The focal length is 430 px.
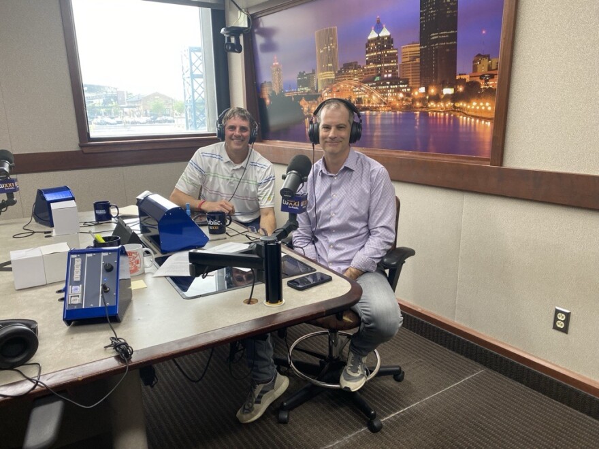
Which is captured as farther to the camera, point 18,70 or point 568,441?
point 18,70

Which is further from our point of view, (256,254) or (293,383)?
(293,383)

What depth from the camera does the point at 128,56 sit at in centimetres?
358

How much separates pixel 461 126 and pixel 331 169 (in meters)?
0.74

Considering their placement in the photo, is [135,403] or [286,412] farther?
[286,412]

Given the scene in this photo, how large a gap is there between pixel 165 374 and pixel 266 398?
25.7 inches

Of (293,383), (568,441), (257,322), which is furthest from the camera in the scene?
(293,383)

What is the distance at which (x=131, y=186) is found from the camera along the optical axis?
370cm

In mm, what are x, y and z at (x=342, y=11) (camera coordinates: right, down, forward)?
(273, -1348, 2719)

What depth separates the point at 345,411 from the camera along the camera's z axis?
1.88 metres

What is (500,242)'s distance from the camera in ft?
6.68

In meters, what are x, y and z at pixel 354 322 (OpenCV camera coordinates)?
(0.21, 0.38, 1.68)

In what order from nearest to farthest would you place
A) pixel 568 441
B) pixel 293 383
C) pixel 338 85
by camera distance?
1. pixel 568 441
2. pixel 293 383
3. pixel 338 85

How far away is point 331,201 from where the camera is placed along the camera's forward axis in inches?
78.0

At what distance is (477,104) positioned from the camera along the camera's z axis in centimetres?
209

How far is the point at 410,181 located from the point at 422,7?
899 millimetres

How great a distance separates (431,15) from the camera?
2201 millimetres

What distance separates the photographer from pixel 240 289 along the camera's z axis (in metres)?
1.35

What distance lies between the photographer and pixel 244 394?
202cm

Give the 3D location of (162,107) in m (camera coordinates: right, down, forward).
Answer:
(-1.22, -1.04, 3.84)

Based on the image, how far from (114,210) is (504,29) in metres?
2.34

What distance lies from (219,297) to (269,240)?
0.24 meters

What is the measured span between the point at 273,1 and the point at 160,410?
2.87m
